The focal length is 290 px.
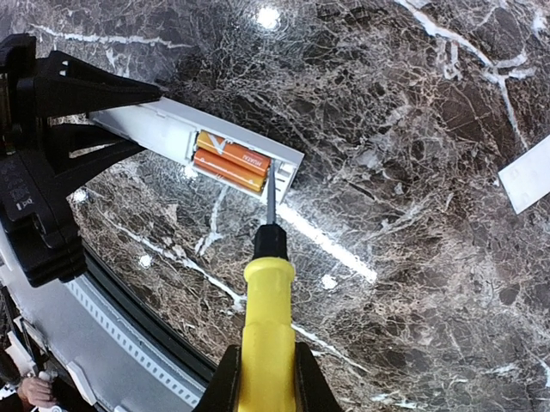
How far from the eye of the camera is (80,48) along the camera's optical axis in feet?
0.705

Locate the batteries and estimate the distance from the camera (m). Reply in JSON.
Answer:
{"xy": [231, 163], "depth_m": 0.162}

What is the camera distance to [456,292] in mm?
159

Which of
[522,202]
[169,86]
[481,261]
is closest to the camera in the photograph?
[522,202]

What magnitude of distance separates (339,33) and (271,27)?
0.041 metres

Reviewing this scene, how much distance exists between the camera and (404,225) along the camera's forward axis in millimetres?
161

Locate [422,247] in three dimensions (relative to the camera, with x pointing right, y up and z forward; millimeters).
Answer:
(94, -25, 160)

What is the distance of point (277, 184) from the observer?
16.1cm

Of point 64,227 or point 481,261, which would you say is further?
point 481,261

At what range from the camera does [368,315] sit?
18.8cm

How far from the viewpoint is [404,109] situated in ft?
0.464

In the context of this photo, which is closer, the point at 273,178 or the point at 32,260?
the point at 32,260

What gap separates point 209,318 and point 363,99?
21.6 centimetres

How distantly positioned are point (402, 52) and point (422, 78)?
0.017 meters

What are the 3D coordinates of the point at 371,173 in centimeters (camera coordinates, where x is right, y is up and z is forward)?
(6.0, 1.9, 16.0)

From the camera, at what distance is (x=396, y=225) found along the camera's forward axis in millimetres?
163

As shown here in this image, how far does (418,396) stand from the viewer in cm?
19.3

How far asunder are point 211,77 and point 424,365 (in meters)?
0.260

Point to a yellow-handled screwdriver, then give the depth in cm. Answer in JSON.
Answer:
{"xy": [268, 300], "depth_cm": 9.0}

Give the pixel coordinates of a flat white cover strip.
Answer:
[526,176]
